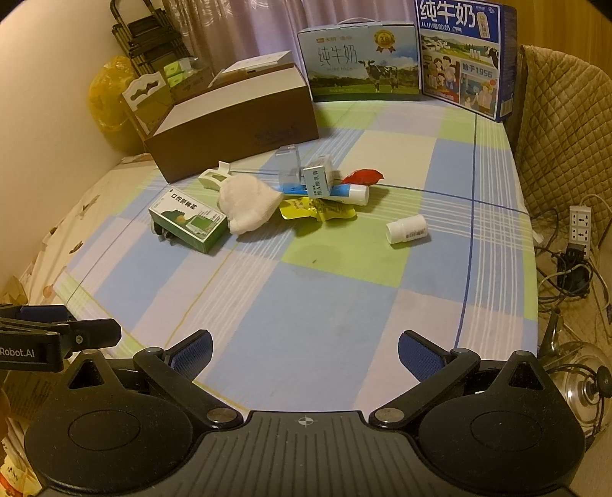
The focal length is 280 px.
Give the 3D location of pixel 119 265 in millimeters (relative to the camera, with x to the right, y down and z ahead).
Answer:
(-330, 1, 429)

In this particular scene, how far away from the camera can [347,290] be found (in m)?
0.310

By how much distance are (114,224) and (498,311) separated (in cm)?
69.3

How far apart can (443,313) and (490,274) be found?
0.082 metres

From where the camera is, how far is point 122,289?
390mm

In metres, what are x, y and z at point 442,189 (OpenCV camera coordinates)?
(0.202, -0.112, 0.378)

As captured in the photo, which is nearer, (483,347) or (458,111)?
(483,347)

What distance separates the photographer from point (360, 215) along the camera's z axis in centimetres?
37.8

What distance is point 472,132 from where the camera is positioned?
0.461 m

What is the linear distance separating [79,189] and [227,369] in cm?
181.6

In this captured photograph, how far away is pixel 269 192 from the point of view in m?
0.361

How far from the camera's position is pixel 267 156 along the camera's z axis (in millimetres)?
529

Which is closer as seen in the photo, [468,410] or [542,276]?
[468,410]

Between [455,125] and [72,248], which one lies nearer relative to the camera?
[455,125]

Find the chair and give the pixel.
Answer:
(562, 126)

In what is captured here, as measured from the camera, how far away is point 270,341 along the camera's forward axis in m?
0.291

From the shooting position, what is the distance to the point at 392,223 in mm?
324

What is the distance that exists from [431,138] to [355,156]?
0.521 feet
